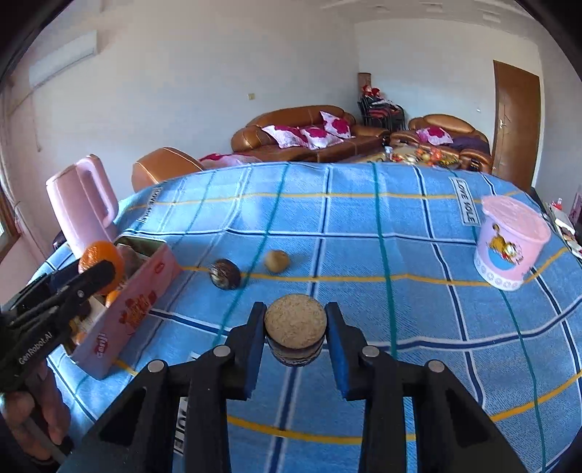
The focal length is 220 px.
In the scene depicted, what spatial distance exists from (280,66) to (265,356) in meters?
3.319

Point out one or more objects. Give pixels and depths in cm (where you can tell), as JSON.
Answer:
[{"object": "pink cartoon-printed tub", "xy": [509, 247]}, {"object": "soft blue checked cloth", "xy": [364, 233], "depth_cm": 29.0}, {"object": "rectangular pink tin box", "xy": [124, 320], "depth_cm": 18.9}]

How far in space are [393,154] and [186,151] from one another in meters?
2.054

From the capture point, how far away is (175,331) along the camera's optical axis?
0.198 m

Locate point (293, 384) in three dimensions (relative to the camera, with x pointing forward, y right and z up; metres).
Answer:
(0.151, 0.000, -0.104)

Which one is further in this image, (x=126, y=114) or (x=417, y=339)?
(x=126, y=114)

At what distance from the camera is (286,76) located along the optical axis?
238.7 centimetres

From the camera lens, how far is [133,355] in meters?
0.173

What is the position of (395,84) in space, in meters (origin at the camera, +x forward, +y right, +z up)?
(2.872, 1.822, 2.970)

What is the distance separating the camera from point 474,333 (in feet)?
0.493

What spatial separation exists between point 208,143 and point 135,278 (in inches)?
96.92

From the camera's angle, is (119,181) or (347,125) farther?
(347,125)

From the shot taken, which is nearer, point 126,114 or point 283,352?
point 283,352

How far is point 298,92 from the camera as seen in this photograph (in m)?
2.622

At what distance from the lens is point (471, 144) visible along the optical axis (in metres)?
2.074

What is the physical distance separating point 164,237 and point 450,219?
1.575ft

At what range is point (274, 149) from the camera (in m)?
2.037

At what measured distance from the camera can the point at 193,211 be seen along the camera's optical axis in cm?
39.1
